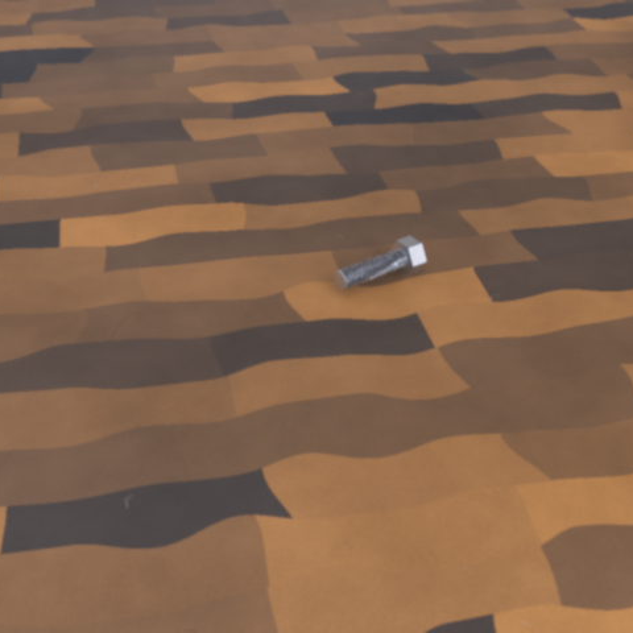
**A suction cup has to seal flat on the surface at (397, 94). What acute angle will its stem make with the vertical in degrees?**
0

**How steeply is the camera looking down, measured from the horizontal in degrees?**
35

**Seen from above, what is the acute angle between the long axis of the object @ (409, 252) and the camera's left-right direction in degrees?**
35

